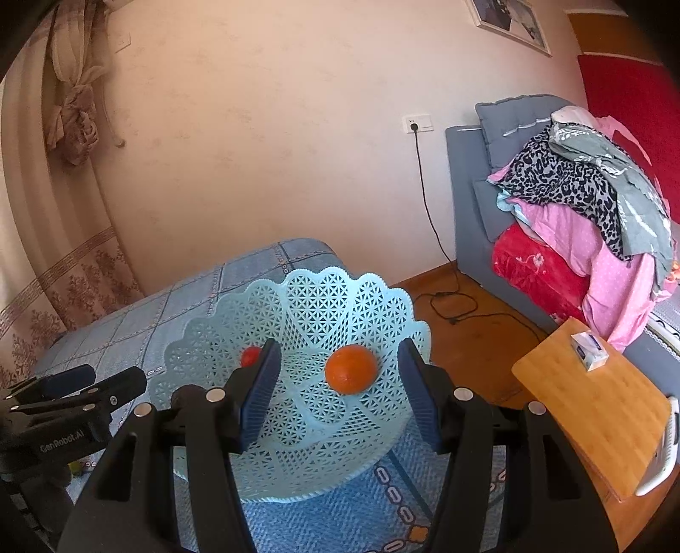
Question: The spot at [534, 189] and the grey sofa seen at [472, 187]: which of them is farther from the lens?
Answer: the grey sofa seen at [472, 187]

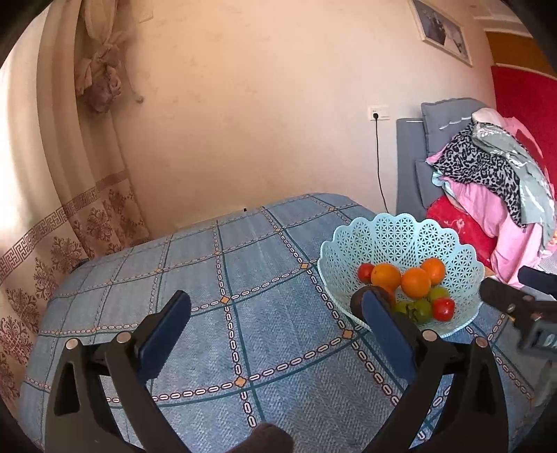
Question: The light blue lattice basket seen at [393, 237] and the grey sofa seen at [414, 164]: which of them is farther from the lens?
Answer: the grey sofa

